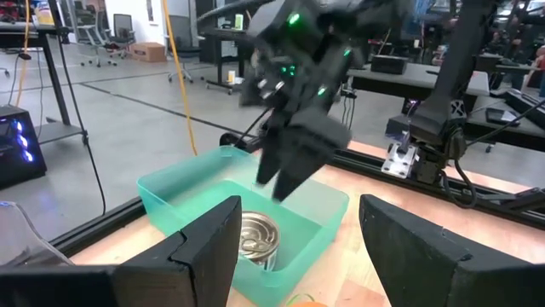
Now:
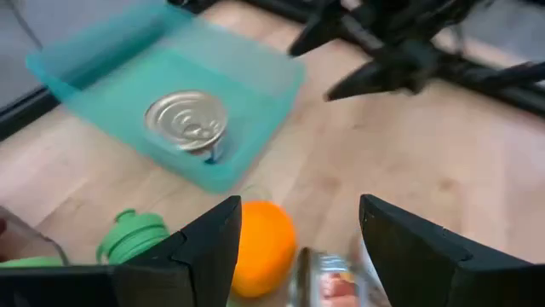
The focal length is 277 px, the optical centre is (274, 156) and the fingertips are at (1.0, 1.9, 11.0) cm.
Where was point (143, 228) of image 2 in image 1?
out of view
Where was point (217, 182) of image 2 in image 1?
[268, 289]
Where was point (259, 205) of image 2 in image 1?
[305, 302]
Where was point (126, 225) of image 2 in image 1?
out of view
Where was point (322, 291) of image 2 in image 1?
out of view
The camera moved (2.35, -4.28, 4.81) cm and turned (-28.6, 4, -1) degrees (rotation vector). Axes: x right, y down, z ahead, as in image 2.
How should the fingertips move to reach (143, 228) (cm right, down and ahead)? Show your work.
Match in image 1: out of view, so can't triangulate
Estimated depth ≈ 21.0 cm
Right of the camera = (x − centre x) × depth ÷ focal length = (143 − 274) × 21.0 ÷ 277 = -9.9 cm
Down from the camera = (y − centre y) × depth ÷ focal length = (228 − 156) × 21.0 ÷ 277 = 5.5 cm
Offset = (right, down, depth) − fingertips = (-9.9, 5.5, 21.0) − (1.0, 1.9, 11.0) = (-10.9, 3.6, 10.0) cm
Between the fingers? no
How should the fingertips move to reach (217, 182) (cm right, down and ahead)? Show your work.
Match in image 1: (268, 289)
Lens distortion: small
Without the rotation = (268, 289) rotated by (28.6, -4, 1) degrees = (249, 142)
Parallax in y = 142 − 182 = -40 px
Pixels from centre = 142 − 156 = -14 px
Depth = (focal length × move down − pixels from centre × move ahead) ÷ parallax = (277 × (-4.28) − (-14) × 4.81) ÷ (-40) = (-1185.56 − (-67.34)) ÷ (-40) = -1118.22 ÷ (-40) = 28.0 cm
Right of the camera = (x − centre x) × depth ÷ focal length = (217 − 274) × 28.0 ÷ 277 = -5.8 cm
Down from the camera = (y − centre y) × depth ÷ focal length = (182 − 156) × 28.0 ÷ 277 = 2.6 cm
Offset = (right, down, depth) − fingertips = (-5.8, 2.6, 28.0) − (1.0, 1.9, 11.0) = (-6.8, 0.7, 17.0) cm
Between the fingers? no
